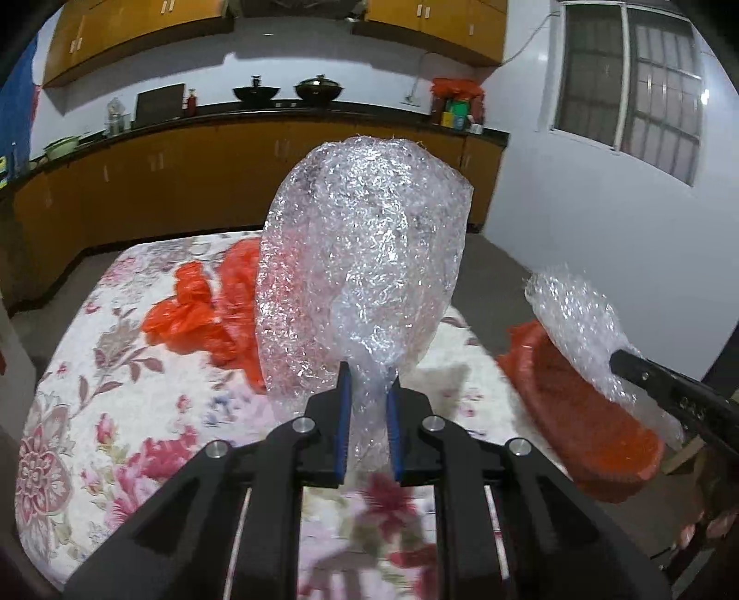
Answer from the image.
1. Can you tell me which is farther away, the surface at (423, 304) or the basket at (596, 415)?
It's the basket at (596, 415).
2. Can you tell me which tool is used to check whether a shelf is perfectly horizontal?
A spirit level
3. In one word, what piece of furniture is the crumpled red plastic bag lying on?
Table
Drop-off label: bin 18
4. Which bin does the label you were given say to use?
The label says to use bin 18.
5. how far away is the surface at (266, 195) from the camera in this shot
Looks like 1.52 m.
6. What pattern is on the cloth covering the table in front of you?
A floral pattern
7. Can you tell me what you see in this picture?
A gripper holds up a clear, crinkly plastic sheet above a cloth-covered table in a kitchen, with a second gripper holding more clear plastic at the right.
